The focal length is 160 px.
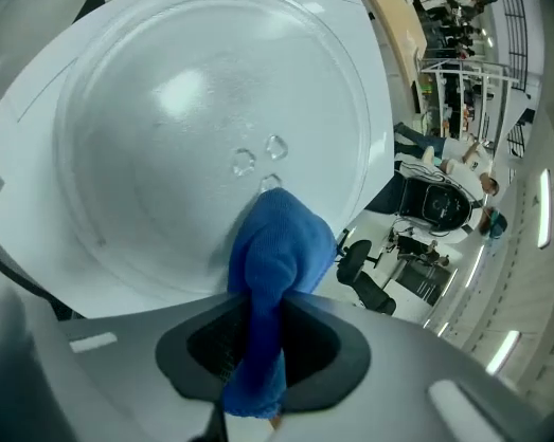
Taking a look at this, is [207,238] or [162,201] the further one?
[207,238]

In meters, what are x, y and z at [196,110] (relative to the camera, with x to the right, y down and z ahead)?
(-0.049, -0.068, 0.079)

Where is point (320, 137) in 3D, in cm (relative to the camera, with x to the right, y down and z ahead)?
(4.1, -7.6, 13.4)

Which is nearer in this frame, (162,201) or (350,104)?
(162,201)

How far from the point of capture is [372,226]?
2.71 metres

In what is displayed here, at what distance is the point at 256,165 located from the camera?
11.4 cm

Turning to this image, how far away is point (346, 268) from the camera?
67.35 inches

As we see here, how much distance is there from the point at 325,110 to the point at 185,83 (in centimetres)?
11.7

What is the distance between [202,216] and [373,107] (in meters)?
0.23

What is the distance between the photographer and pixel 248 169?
11.2 centimetres

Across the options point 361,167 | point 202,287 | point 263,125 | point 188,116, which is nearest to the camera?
point 188,116

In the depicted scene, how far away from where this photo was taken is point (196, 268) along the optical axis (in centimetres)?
12.1

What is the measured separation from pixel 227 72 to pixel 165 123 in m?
0.05

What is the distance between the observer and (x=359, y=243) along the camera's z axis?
172.3cm

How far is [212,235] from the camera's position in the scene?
0.12m

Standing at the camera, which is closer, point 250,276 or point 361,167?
point 250,276

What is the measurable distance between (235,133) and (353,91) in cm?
14.4

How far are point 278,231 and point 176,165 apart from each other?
77mm

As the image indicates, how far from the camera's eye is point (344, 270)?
5.675 ft

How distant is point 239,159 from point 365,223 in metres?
2.85

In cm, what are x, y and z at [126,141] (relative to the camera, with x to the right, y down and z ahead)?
(-8.7, -4.6, 6.4)

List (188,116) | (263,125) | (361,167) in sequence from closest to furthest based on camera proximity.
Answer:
(188,116)
(263,125)
(361,167)

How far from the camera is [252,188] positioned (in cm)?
12.0
